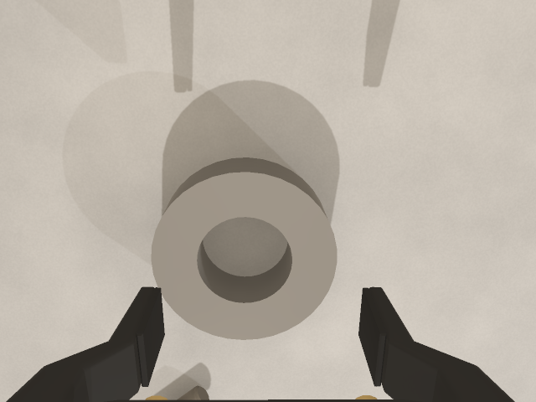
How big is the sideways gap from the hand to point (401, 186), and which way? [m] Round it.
right by 0.05
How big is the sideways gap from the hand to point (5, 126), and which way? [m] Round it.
left by 0.09
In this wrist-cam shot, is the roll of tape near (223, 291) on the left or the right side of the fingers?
left
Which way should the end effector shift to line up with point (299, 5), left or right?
right
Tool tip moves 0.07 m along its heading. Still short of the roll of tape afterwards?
No.
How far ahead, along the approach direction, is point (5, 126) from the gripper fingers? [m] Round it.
0.05
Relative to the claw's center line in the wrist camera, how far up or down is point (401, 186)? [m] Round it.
up by 0.02
